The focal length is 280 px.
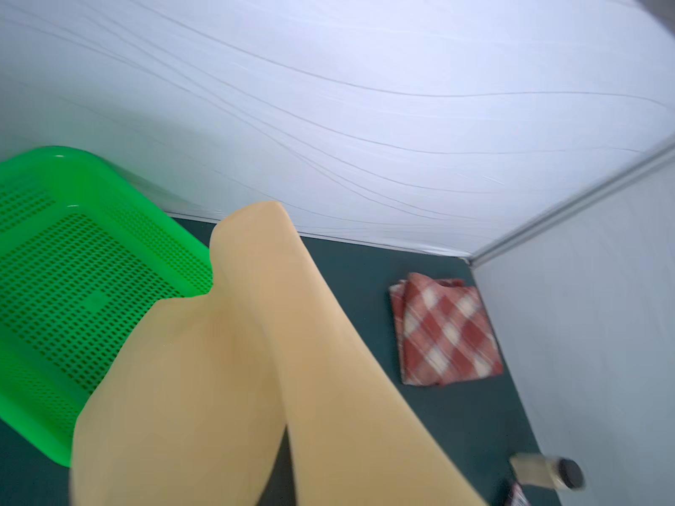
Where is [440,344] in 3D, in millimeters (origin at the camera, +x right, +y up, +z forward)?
(216, -182, 631)

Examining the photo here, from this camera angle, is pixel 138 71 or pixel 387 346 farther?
pixel 387 346

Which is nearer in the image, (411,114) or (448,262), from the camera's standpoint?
(411,114)

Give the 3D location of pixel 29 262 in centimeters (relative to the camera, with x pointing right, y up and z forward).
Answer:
(-46.0, -1.4, 38.2)

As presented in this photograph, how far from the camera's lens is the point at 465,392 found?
2.166 ft

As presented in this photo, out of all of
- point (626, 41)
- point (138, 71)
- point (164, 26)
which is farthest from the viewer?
point (626, 41)

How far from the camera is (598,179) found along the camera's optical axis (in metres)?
0.638

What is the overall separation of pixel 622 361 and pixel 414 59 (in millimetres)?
695

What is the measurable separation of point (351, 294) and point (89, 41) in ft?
1.795

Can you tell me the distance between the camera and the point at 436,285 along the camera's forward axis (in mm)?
685

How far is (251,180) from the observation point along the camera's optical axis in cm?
44.2

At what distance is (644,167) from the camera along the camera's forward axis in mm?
601

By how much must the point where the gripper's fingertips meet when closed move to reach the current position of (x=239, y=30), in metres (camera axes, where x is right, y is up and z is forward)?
(-0.084, 0.246, 0.162)

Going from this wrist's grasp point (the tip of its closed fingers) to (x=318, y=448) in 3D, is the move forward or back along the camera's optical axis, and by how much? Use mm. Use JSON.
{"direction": "back", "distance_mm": 27}

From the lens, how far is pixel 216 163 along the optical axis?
15.65 inches

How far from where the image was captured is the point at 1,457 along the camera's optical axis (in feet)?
0.992

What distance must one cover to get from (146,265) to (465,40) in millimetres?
538

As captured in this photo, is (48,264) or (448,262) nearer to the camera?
(48,264)

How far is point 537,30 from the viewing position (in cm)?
32.2

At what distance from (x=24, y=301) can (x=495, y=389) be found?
2.982 feet

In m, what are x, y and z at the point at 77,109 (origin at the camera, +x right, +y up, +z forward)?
(-0.301, 0.155, 0.298)

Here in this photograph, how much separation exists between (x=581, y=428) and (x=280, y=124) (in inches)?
32.94

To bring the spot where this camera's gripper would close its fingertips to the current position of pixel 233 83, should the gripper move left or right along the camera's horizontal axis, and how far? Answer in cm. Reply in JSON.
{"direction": "left", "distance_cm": 10.7}

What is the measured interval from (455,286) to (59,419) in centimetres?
76.1

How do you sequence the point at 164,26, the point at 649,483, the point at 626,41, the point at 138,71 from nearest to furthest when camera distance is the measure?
1. the point at 164,26
2. the point at 138,71
3. the point at 626,41
4. the point at 649,483

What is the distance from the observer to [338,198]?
0.532 metres

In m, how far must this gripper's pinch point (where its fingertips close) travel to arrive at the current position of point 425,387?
0.597
